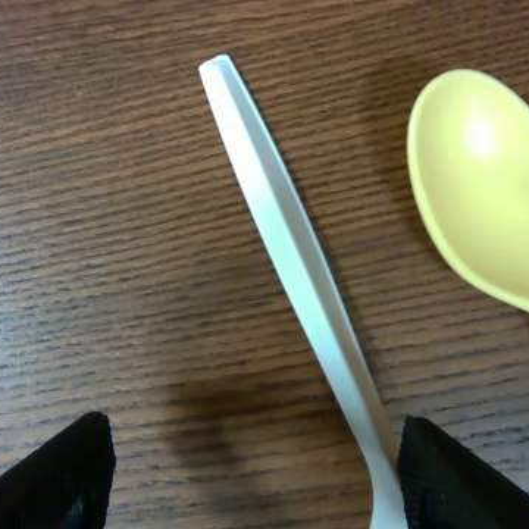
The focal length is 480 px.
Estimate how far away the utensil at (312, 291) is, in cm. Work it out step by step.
Actual size ≈ 1.1 cm
Edge pixels: (290, 300), (334, 283)
Size in the image = √((334 - 290)² + (300 - 283)²) = 47 px
Depth = focal length · actual size / size in the image = 480 · 1.1 / 47 = 11.2 cm
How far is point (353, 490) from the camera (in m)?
0.108
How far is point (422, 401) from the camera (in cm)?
10.7
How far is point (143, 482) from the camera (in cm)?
11.0
